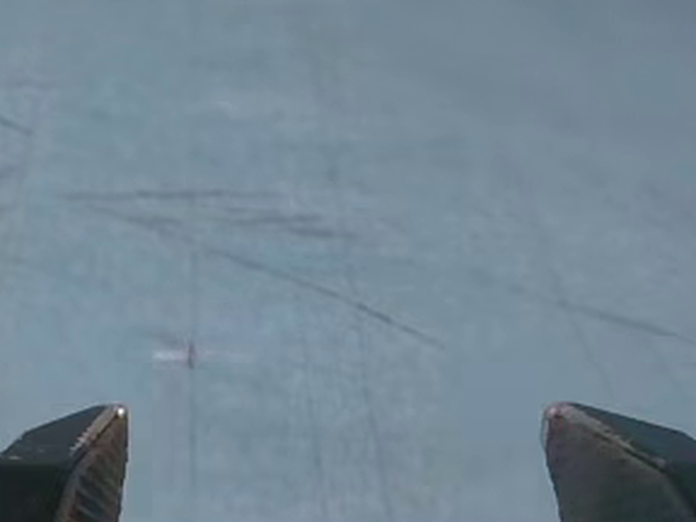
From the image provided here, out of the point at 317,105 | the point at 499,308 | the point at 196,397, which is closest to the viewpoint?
the point at 196,397

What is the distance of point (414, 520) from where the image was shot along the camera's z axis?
0.171 m

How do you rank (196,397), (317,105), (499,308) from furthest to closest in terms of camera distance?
(317,105) → (499,308) → (196,397)

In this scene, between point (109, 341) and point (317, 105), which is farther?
point (317, 105)

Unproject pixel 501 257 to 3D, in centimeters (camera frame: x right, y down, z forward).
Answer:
(3.6, -0.1, 23.5)

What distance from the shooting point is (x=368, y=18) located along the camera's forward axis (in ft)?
1.033

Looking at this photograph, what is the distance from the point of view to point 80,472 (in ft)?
0.264

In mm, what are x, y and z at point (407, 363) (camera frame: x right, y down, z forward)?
(12, 22, 200)

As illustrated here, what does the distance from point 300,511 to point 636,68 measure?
0.719 ft

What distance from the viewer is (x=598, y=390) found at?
20.9 cm

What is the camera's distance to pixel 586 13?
0.353 metres

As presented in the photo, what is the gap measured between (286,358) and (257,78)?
0.356 ft

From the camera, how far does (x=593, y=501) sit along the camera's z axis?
96 mm

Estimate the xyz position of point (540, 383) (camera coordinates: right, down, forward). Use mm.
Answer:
(40, 26, 206)

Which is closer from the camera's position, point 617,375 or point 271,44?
point 617,375

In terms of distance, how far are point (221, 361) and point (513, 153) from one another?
0.120 meters

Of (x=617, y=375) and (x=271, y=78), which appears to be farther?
(x=271, y=78)

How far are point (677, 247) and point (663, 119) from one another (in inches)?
2.58

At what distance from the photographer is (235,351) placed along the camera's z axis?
192 millimetres

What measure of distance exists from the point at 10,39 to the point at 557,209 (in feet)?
0.513

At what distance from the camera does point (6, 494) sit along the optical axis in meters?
0.075

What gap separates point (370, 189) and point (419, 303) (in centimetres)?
4.1

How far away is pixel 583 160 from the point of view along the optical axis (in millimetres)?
278
